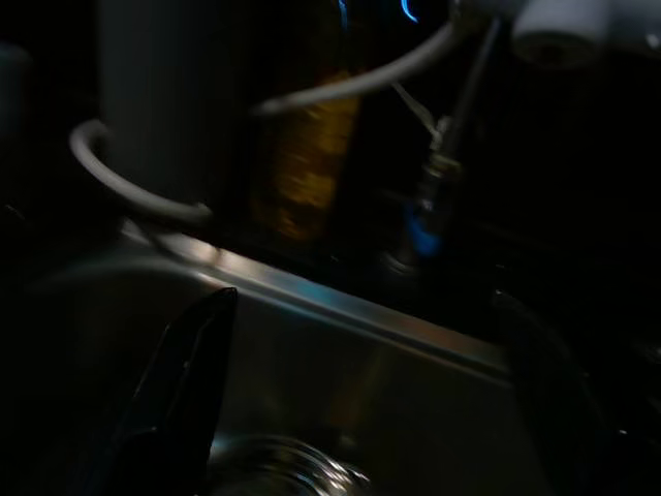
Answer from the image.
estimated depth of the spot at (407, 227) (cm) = 36
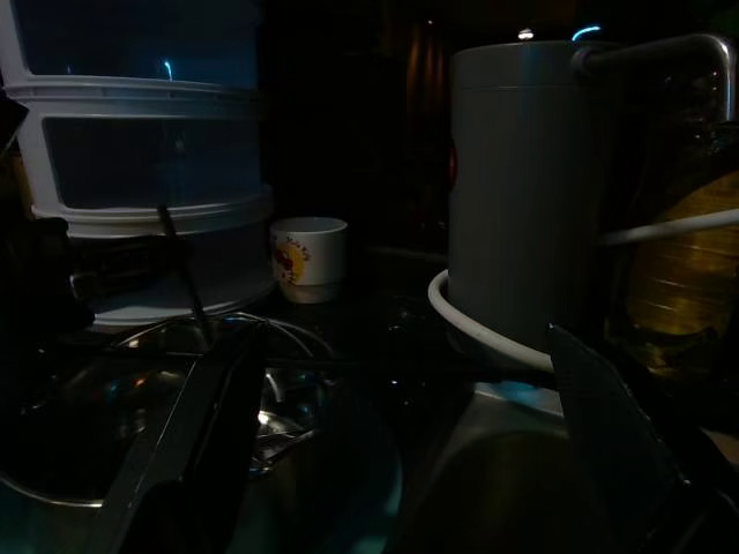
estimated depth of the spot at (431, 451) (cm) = 33
